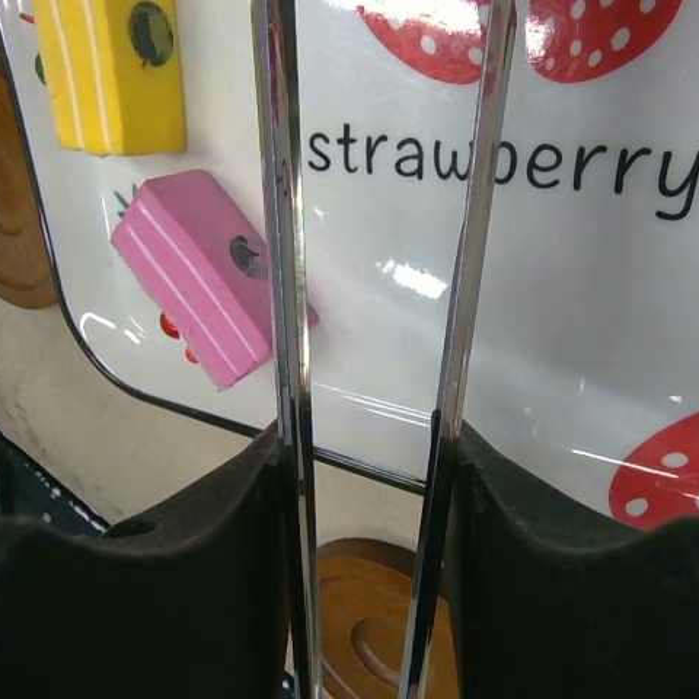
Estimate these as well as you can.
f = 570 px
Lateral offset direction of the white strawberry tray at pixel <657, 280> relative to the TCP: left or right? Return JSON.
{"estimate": "right"}
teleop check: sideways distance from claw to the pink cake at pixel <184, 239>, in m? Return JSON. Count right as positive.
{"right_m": -0.057}
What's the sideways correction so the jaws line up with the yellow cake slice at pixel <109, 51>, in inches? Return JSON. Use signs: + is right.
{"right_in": -2.9}
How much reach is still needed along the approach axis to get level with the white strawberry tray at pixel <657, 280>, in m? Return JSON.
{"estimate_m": 0.023}
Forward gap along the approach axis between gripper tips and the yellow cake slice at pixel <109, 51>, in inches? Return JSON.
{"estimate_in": 3.5}
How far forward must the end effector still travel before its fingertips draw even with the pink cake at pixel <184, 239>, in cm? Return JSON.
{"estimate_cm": 5.7}
